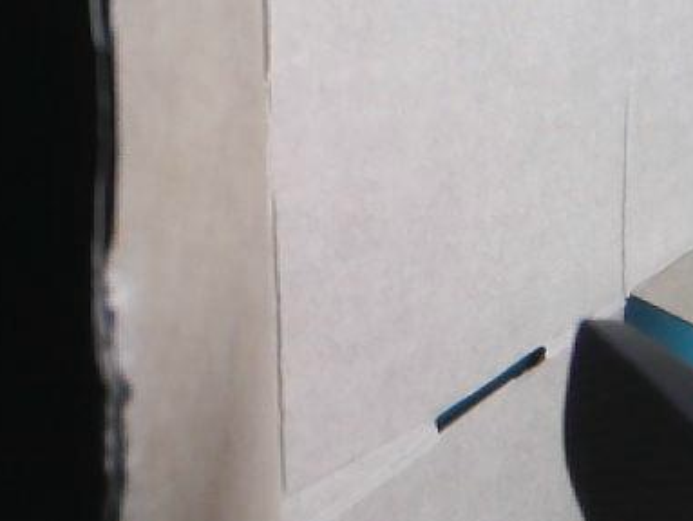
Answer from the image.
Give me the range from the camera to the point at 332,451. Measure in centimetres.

Its depth is about 21.3cm.

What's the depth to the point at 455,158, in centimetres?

I'd estimate 23.6cm.

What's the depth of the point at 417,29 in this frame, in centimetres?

About 21.2cm.

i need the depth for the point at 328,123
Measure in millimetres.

192mm from the camera.

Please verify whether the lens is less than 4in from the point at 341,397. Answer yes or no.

No.

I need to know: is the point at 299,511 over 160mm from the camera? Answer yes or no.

Yes.

